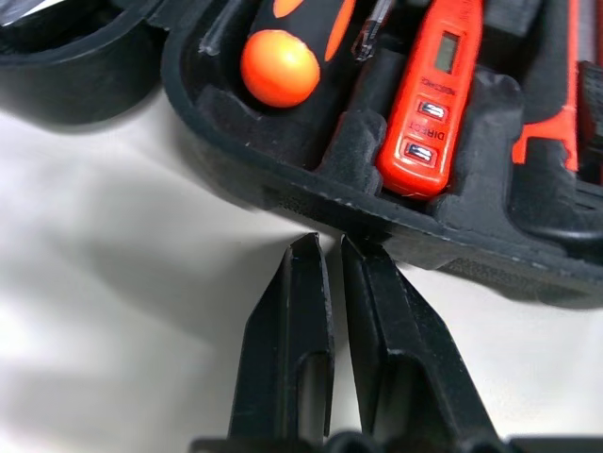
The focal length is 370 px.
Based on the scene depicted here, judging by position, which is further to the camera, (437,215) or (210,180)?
(210,180)

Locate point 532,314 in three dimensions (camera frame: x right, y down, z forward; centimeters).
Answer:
(6.8, 2.5, 10.7)

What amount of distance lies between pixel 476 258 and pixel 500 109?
48 mm

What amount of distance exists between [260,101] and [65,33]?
5.4 centimetres

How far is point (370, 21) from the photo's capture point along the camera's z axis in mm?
107

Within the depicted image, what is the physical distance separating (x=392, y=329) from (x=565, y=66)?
0.358 ft

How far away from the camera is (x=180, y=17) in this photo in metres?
0.092

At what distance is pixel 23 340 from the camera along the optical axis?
9.1 cm

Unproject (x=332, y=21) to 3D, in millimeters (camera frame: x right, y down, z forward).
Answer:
(9, -60, 106)

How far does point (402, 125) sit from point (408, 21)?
0.049m

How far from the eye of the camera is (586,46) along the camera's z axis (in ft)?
0.421

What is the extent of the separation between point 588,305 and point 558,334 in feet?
0.047

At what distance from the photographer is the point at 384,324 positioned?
0.208ft

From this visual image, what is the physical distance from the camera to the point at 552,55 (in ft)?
0.379

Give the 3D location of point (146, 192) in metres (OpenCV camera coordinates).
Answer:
(-0.044, -0.010, 0.106)

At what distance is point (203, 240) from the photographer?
10.3cm

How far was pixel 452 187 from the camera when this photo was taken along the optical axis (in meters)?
0.093

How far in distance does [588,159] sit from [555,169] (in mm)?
20

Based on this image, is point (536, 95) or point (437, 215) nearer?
point (437, 215)

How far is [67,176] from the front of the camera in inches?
4.12

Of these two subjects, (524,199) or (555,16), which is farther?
(555,16)
